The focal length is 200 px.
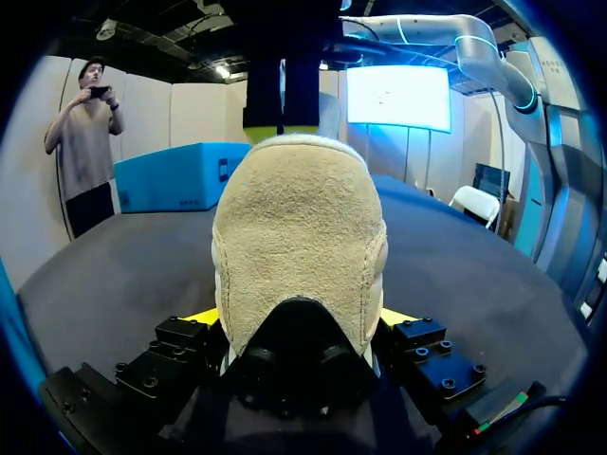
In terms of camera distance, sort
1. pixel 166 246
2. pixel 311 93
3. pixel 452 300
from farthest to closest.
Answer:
pixel 166 246 > pixel 452 300 > pixel 311 93

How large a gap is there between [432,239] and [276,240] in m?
0.294

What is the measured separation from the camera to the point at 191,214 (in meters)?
0.360

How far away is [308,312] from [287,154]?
58mm

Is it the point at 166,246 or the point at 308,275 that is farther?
the point at 166,246

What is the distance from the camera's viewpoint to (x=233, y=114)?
228.6 centimetres

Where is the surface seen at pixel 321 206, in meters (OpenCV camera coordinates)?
(0.007, -0.009, 0.073)

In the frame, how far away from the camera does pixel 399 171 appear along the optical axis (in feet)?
6.594

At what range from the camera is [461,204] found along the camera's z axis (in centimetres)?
105.2

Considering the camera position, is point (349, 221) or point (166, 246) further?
point (166, 246)

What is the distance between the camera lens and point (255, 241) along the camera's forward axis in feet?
0.245

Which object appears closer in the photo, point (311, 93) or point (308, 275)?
point (308, 275)

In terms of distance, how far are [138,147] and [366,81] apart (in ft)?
8.471

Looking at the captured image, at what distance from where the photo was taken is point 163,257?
21.0cm

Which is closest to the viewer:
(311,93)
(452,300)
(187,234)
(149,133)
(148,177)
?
(311,93)

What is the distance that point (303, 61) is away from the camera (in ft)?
0.285

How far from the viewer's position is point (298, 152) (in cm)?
7.1

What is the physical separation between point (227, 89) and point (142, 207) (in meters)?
2.715

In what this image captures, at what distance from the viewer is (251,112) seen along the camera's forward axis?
0.318ft

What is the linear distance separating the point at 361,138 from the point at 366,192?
7.350 ft

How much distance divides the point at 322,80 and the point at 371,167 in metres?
1.207

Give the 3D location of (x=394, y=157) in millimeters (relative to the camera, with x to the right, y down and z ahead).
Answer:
(1032, -831, 1973)

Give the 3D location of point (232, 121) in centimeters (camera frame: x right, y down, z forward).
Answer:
(-94.4, -150.7, 233.4)
